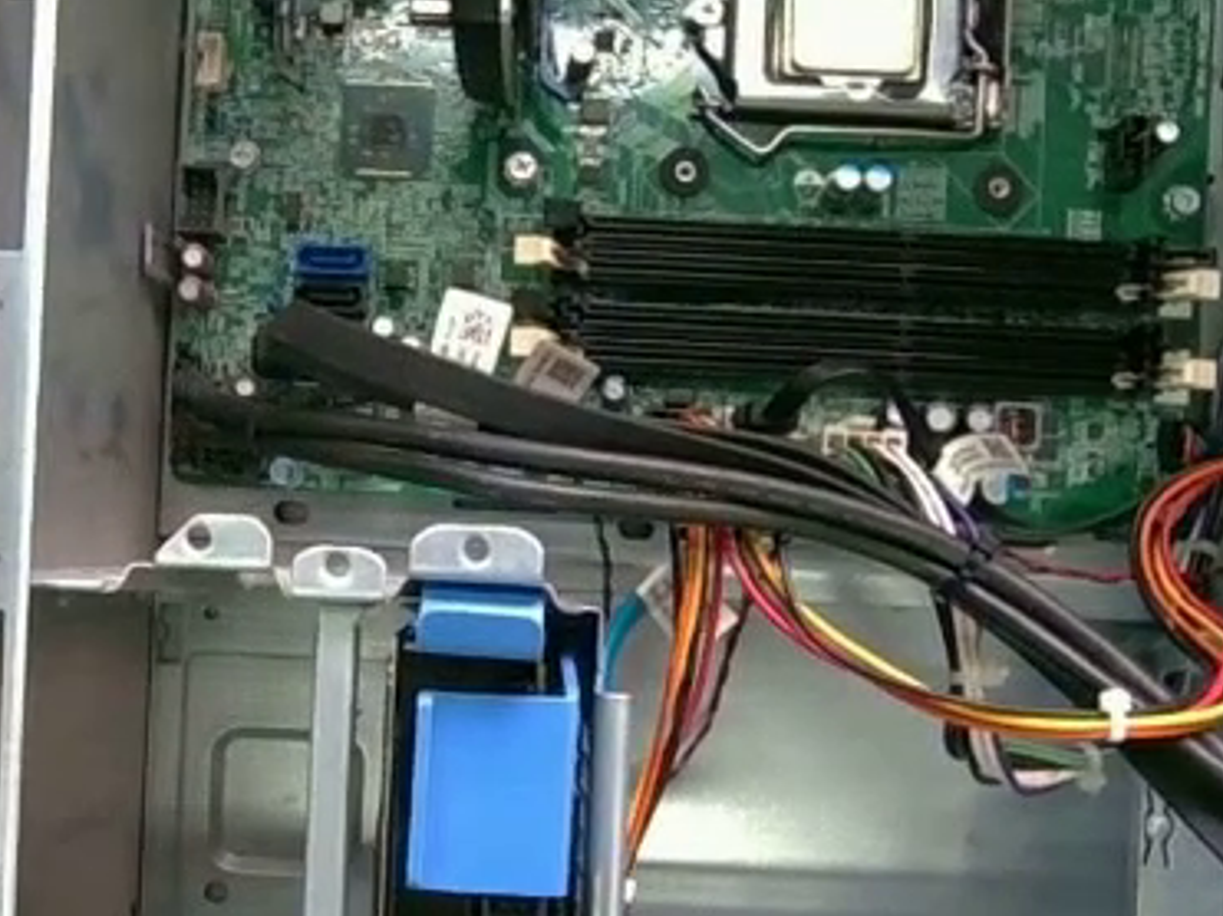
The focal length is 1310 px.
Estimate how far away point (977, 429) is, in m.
0.30
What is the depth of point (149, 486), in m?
0.30
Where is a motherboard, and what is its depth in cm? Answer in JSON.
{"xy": [627, 84], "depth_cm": 30.8}
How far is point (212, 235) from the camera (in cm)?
30.3
